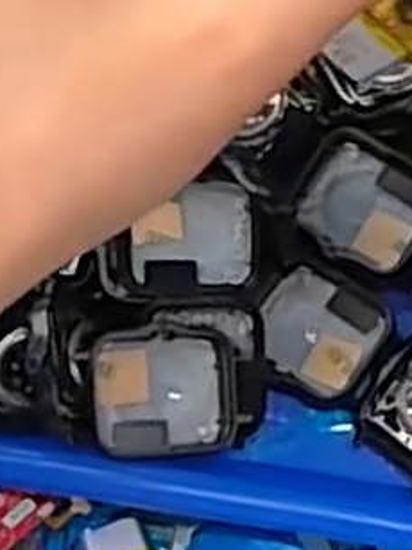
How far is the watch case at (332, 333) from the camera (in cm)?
34.2
